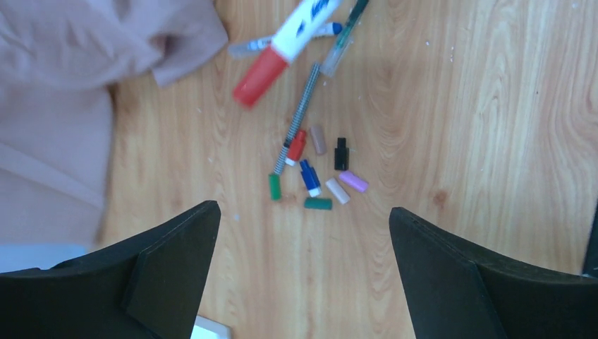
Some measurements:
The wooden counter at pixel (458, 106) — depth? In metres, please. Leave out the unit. 0.271
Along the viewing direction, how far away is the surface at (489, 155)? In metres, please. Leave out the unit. 0.267
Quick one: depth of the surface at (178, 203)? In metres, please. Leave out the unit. 0.441
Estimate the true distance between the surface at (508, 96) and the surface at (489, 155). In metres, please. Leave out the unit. 0.052
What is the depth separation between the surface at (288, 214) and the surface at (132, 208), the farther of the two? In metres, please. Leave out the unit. 0.121
